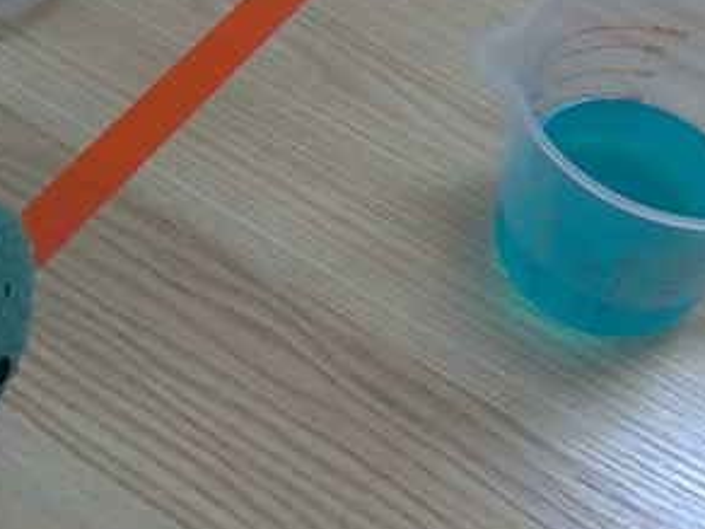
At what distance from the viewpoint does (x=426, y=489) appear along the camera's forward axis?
29.0cm

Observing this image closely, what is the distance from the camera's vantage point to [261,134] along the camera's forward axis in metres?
0.352

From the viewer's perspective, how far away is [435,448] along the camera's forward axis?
0.296 meters

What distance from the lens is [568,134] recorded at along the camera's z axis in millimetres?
306

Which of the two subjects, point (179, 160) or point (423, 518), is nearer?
point (423, 518)

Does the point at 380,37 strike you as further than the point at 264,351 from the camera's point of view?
Yes

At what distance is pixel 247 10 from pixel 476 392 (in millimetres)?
180

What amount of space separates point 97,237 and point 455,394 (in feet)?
0.432

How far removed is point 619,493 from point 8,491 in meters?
0.181

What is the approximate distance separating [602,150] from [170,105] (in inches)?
6.27

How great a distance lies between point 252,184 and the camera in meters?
0.342

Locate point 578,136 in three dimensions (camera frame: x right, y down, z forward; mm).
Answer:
(75, -43, 307)

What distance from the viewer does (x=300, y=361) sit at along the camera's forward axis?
311 millimetres

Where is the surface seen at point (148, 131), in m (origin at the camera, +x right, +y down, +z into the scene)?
(-0.072, -0.048, 0.354)

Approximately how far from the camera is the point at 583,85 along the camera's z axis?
0.992 ft

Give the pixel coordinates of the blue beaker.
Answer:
(638,165)

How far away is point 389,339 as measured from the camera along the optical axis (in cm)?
31.3
